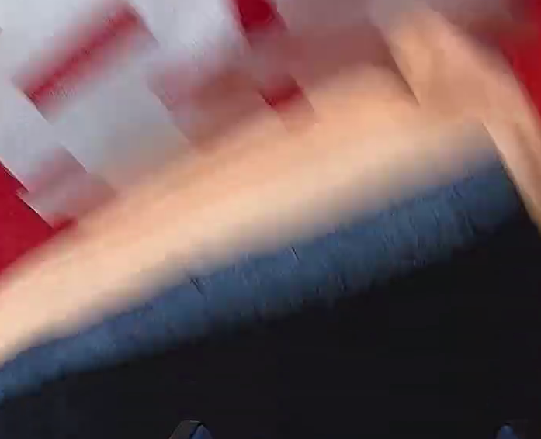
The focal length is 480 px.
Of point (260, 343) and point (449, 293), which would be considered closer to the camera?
point (449, 293)

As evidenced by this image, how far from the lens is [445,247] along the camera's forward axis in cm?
20.2

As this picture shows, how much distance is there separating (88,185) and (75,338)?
0.11 meters

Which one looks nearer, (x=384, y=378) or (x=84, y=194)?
(x=384, y=378)

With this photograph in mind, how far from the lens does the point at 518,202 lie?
19.2 cm

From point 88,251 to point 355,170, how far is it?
8.10 inches

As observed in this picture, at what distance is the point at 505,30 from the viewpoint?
22.9cm

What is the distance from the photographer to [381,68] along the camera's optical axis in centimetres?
26.2

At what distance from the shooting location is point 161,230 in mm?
303

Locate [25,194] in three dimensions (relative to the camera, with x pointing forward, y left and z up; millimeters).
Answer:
(317, 180, 25)

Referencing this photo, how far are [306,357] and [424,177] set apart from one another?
0.10m

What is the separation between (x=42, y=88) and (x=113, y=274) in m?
0.13

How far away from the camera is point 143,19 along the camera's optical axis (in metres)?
0.22

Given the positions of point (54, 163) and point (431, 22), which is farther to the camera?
point (54, 163)

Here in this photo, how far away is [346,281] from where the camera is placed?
21.9cm

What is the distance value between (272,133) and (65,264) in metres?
0.19

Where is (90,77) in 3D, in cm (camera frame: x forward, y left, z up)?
(24.9, 10.3, 8.2)

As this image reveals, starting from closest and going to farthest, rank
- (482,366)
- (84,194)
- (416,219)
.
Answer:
1. (482,366)
2. (416,219)
3. (84,194)

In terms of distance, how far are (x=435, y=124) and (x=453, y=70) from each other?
0.105 ft

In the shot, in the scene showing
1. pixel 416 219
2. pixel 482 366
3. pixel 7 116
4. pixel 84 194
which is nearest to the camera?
pixel 482 366

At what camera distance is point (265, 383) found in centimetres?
21.7

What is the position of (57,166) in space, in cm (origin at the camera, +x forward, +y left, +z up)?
(30.2, 14.5, 4.1)

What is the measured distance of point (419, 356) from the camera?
18.6 cm
